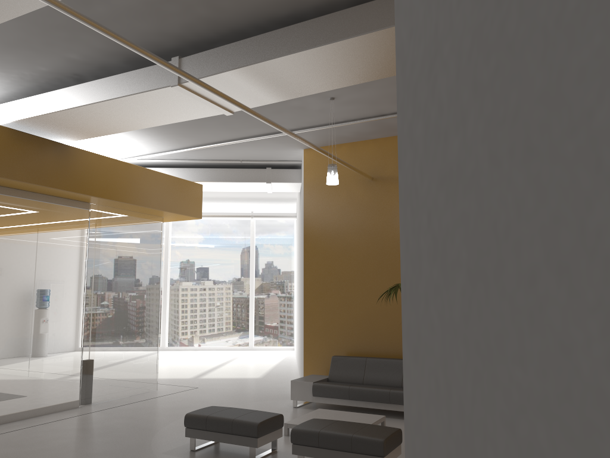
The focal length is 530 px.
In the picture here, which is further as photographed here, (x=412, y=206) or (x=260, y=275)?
(x=260, y=275)

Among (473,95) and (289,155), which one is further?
(289,155)

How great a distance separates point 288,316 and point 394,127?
33.3ft

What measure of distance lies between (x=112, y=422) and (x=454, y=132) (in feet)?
24.6

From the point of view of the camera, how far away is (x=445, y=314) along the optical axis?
1180mm

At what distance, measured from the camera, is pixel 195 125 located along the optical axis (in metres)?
8.60

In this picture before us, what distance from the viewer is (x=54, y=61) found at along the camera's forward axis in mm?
6256

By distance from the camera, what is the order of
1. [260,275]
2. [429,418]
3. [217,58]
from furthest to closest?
[260,275] → [217,58] → [429,418]

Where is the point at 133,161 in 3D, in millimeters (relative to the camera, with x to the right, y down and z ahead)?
(-3538, -1384, 10913)

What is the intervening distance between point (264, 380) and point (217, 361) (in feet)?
12.4

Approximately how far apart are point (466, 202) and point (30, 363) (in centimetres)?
818

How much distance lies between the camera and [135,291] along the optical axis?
9572 mm

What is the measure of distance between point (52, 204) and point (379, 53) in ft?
18.7

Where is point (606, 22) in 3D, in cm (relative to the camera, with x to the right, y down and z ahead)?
(34, -23, 59)

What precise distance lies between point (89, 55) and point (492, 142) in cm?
620

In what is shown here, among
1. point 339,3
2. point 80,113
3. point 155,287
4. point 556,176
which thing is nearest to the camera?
point 556,176

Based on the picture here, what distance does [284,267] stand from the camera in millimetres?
17737

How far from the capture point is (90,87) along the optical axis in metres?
6.38

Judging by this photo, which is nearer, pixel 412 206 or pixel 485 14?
pixel 485 14

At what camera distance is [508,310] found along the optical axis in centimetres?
85

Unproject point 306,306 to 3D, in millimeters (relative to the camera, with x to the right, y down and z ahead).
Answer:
(27, 1409, 9577)

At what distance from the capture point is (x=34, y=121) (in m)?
7.01

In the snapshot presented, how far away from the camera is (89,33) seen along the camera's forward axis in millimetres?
5593
